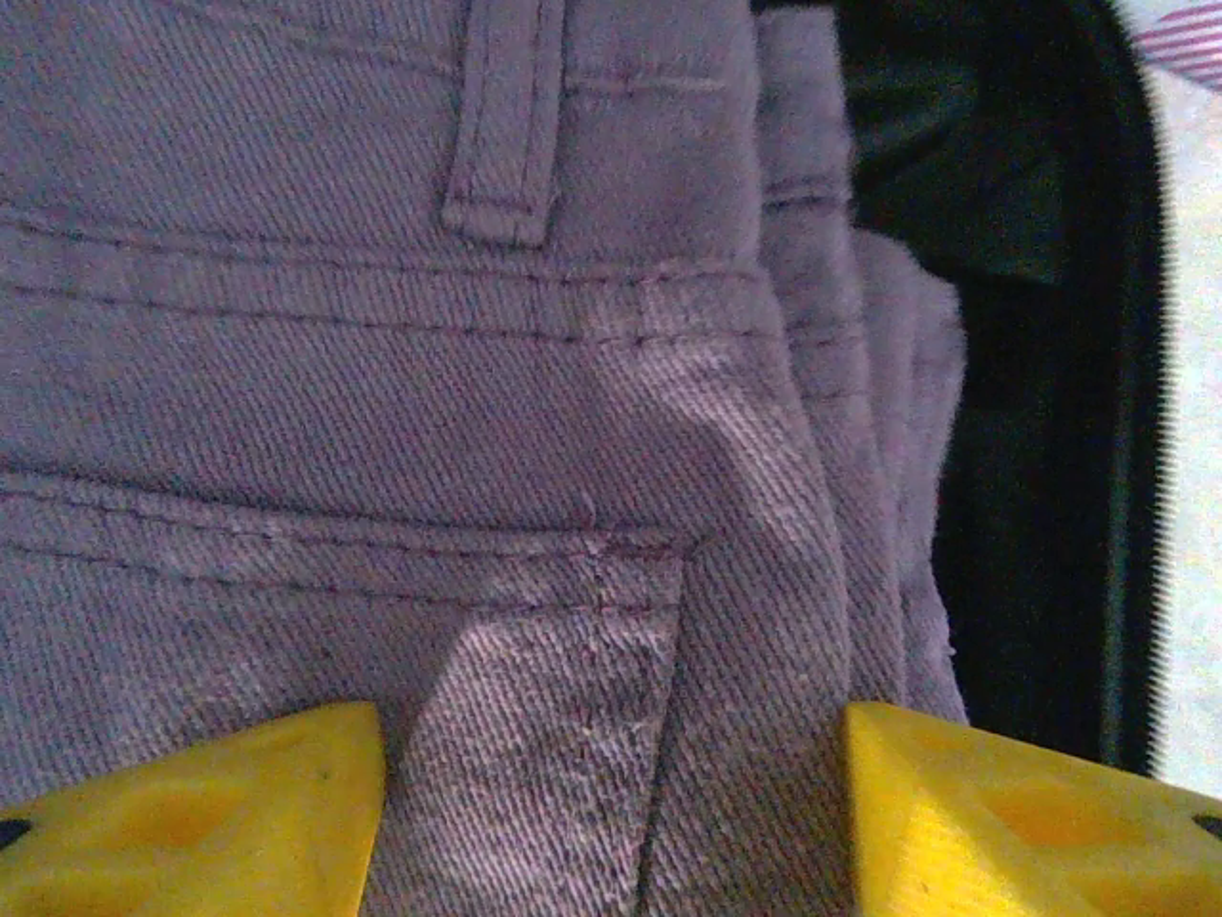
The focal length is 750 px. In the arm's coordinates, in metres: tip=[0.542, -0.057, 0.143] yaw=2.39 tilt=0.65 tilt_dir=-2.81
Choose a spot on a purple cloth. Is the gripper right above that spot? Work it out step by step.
Purple cloth: pixel (468, 377)
Spot straight below the gripper: (606, 744)
Offset right in the image ~ -0.017 m
Offset up in the image ~ 0.046 m
Image right, in the arm's axes = (cos(yaw), sin(yaw)) = (cos(2.39), sin(2.39)) = (-0.731, 0.683)
Image up, in the arm's axes = (-sin(yaw), cos(yaw)) = (-0.683, -0.731)
Move = offset right * image right + offset up * image up = -0.017 * (-0.731, 0.683) + 0.046 * (-0.683, -0.731) = (-0.019, -0.045) m
Target = tip + move = (0.542, -0.057) + (-0.019, -0.045) = (0.523, -0.102) m
Length of the move = sqrt((-0.019)**2 + (-0.045)**2) = 0.049 m
Lined up (within 0.02 m)? 0.049 >= 0.02, so no
